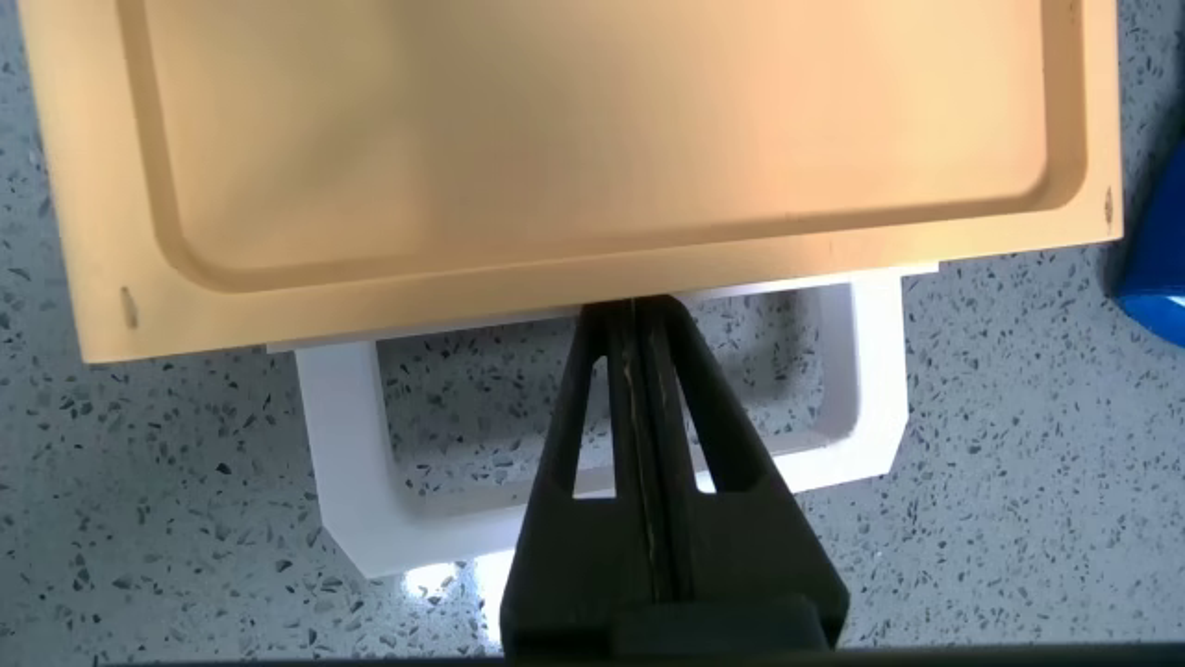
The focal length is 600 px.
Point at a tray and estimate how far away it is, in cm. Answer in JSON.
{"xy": [347, 165], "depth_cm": 9.3}
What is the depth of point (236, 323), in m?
0.087
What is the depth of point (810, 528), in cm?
7.2
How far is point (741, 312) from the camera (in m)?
0.191
